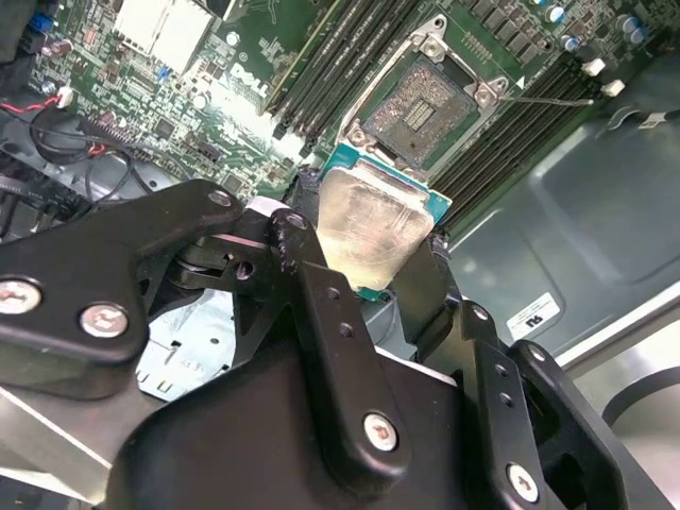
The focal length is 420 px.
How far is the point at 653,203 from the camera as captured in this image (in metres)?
0.21

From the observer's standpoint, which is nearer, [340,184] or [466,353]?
[466,353]

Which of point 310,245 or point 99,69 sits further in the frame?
point 99,69

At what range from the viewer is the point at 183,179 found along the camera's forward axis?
31.0cm

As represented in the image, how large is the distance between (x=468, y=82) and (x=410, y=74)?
37 mm

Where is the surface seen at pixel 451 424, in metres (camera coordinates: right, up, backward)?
(0.022, -0.033, -0.080)

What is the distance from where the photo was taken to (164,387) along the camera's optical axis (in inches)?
12.59

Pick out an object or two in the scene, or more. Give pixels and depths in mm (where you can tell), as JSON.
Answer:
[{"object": "thin wire lever", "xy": [544, 100]}, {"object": "cpu", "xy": [374, 225], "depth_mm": 146}]

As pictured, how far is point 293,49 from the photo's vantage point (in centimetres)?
25.8

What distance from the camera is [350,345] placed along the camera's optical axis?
0.08 m

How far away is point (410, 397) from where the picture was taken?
0.266 ft

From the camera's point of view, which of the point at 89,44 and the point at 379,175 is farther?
the point at 89,44

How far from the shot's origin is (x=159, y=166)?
0.30 metres

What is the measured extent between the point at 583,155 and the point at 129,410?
0.30 m

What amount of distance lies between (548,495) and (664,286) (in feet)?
0.52

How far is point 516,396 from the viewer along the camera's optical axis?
8.7cm

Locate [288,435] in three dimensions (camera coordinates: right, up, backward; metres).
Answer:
(-0.007, -0.027, -0.062)

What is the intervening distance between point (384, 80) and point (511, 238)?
0.439 feet
